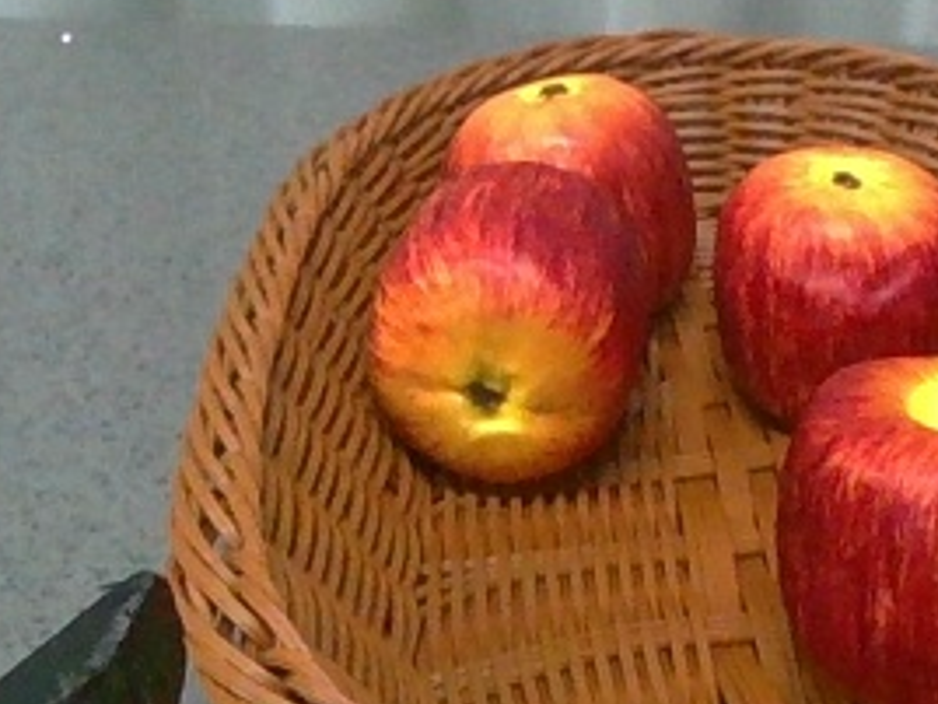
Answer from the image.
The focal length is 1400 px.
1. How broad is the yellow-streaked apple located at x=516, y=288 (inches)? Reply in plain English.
About 2.5 inches.
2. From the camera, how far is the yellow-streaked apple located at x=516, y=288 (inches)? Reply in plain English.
Somewhere near 12.0 inches.
